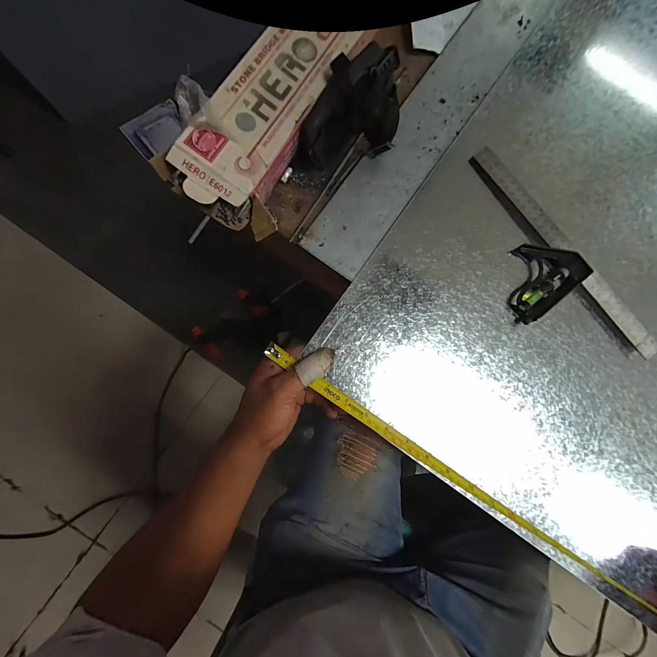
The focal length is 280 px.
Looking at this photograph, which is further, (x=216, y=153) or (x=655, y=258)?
(x=655, y=258)

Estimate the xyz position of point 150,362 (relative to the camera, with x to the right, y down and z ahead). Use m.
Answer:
(-0.963, 0.185, 1.508)

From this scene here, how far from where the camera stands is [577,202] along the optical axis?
0.337 metres

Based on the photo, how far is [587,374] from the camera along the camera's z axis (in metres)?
0.312

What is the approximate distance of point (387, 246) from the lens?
12.45 inches

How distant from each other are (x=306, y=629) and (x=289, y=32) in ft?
1.944

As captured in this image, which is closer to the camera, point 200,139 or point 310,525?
point 200,139

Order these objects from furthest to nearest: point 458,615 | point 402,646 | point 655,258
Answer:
point 458,615 > point 655,258 > point 402,646

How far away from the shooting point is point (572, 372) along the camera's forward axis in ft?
1.023

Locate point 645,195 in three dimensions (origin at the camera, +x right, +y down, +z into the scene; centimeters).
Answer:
(39.6, -16.6, 34.9)

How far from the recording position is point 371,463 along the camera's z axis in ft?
1.343

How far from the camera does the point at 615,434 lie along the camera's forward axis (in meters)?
0.307

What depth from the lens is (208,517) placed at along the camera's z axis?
280mm

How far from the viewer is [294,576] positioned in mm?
361

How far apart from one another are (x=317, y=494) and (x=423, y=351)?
10.45 inches

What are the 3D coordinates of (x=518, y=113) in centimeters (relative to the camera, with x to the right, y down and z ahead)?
(23.8, -27.0, 35.0)

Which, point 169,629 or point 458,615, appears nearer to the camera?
point 169,629

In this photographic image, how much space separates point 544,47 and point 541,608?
78.9 cm

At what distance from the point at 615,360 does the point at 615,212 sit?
0.182 metres

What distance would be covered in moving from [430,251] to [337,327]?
139 mm

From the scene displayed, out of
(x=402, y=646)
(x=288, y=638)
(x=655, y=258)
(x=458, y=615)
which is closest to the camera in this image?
(x=288, y=638)

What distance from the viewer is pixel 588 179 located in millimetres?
342

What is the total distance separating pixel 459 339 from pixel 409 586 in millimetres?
347
